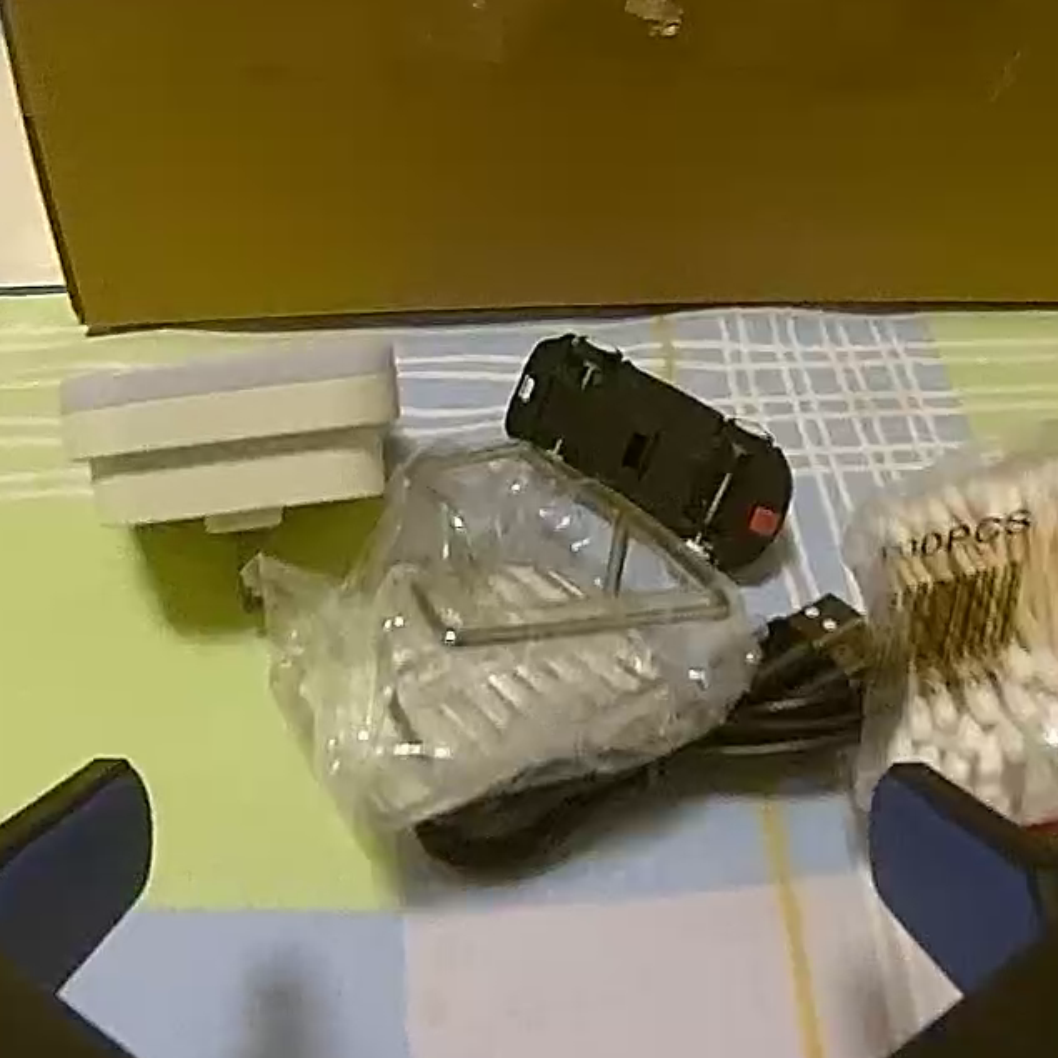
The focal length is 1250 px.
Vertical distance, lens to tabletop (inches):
8.4
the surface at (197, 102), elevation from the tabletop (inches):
2.6
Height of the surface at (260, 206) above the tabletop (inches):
1.4
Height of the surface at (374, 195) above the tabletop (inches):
1.5
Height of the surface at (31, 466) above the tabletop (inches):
0.0
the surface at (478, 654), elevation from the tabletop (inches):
2.1
